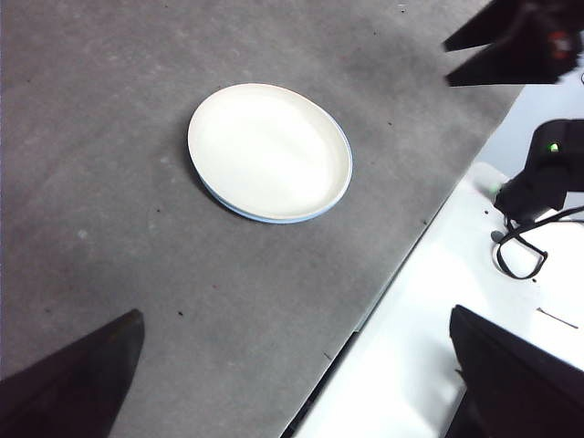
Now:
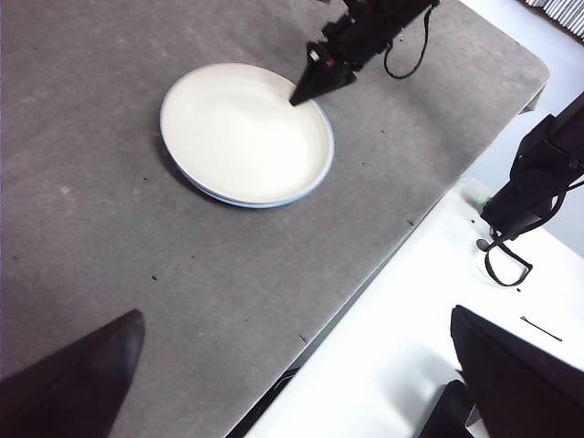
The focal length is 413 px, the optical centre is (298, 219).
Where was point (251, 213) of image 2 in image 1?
[266, 231]
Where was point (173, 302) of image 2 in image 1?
[201, 335]
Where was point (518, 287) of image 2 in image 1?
[534, 278]
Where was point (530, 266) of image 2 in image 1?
[545, 254]
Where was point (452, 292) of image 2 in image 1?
[468, 291]
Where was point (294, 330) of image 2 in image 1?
[318, 349]
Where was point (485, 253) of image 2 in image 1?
[499, 246]
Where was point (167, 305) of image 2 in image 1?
[196, 339]
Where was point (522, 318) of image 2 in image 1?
[537, 309]
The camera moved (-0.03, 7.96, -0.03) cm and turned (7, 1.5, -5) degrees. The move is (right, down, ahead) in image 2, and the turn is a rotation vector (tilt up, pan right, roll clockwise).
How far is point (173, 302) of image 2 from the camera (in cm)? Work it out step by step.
In image 1: (201, 335)
Lens distortion: small
With the camera's turn undone = (201, 335) rotated by (-7, -1.5, 5) degrees = (173, 383)
Parallax in y = 383 - 302 = 81 px
Pixels from centre = 383 - 219 = 164 px
Depth = (focal length · move down - pixels from centre · move ahead) / parallax = (413 · 7.96 - 164 · (-0.03)) / 81 = (3287.48 - (-4.92)) / 81 = 3292.4 / 81 = 40.6 cm
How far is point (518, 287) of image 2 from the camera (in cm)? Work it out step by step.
In image 1: (534, 278)
Lens distortion: small
With the camera's turn undone = (534, 278) rotated by (-7, -1.5, 5) degrees = (518, 350)
Parallax in y = 350 - 287 = 63 px
Pixels from centre = 350 - 219 = 131 px
Depth = (focal length · move down - pixels from centre · move ahead) / parallax = (413 · 7.96 - 131 · (-0.03)) / 63 = (3287.48 - (-3.93)) / 63 = 3291.41 / 63 = 52.2 cm
